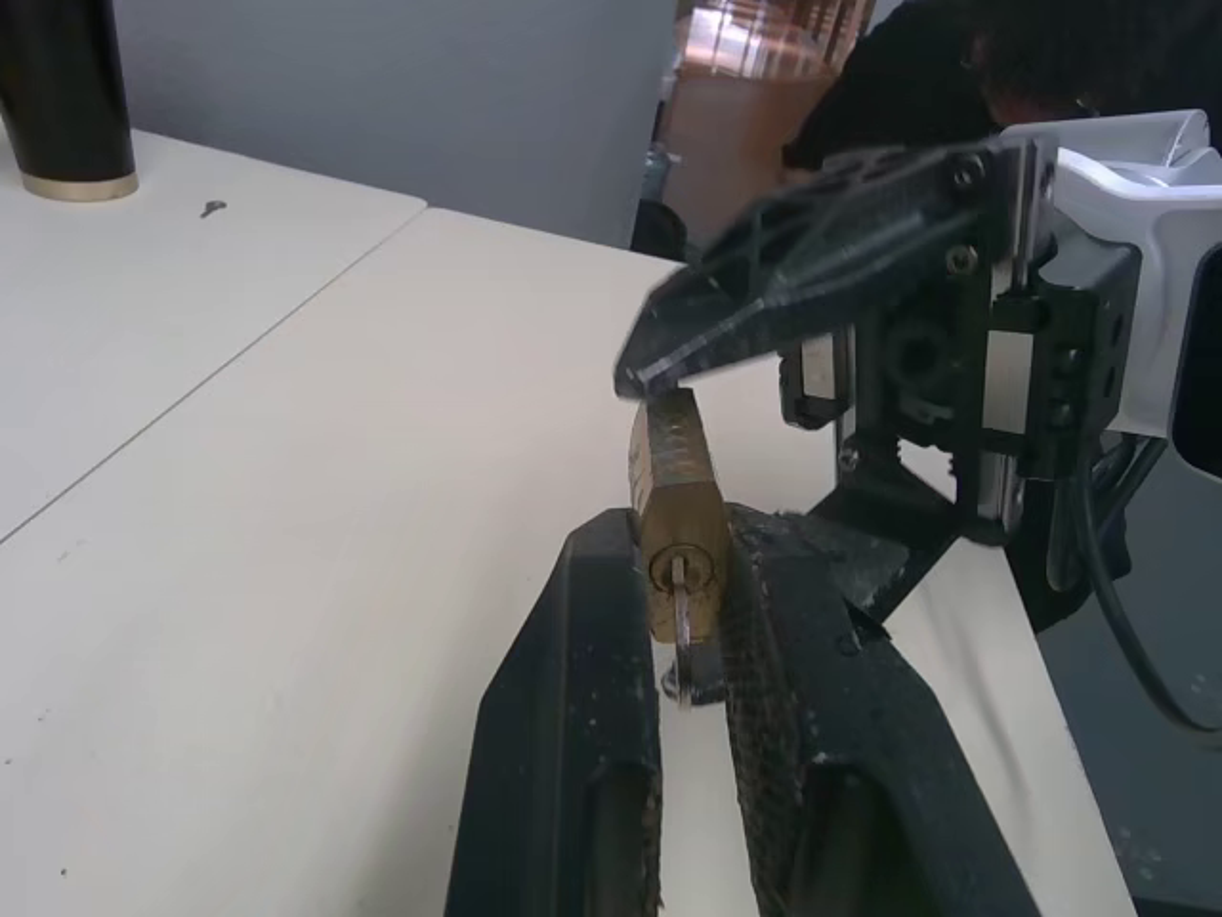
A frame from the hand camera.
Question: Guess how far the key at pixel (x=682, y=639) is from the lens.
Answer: About 9.2 centimetres.

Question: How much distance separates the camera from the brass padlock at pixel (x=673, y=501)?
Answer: 9.0 centimetres, roughly.

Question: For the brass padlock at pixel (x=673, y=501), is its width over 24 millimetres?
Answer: No

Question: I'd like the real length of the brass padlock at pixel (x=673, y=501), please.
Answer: 3.3 centimetres end to end.

